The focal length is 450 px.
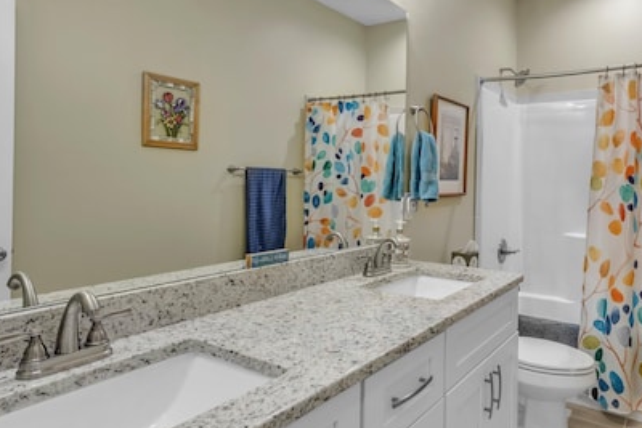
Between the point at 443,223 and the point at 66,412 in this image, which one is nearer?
the point at 66,412

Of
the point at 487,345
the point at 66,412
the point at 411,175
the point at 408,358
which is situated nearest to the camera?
the point at 66,412

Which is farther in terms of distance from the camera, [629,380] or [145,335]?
[629,380]

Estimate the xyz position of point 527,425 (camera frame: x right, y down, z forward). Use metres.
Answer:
(1.02, 1.04, 2.15)

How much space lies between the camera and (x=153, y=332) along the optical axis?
3.71 feet

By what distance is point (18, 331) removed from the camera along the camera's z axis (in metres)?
0.97

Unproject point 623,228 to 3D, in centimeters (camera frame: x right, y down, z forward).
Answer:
(160, 8, 218)

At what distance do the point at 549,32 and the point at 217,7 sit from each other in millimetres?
2647

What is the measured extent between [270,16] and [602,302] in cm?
218

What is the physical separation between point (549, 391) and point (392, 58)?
66.3 inches

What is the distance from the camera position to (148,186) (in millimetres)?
1147

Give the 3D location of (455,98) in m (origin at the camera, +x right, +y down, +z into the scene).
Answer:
(0.73, -0.63, 2.34)

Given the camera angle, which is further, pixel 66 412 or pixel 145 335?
pixel 145 335

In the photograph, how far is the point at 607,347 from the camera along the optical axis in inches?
88.7

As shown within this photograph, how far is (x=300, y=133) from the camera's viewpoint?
146cm

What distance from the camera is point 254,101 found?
4.36 feet

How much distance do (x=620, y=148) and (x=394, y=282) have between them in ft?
4.95

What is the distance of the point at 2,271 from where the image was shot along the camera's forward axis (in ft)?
3.20

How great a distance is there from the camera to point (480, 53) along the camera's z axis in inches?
102

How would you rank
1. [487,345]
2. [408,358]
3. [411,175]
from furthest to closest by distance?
[411,175]
[487,345]
[408,358]

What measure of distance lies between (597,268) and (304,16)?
1982mm

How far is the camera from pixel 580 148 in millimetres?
2867

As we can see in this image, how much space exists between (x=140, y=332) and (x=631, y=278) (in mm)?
2289
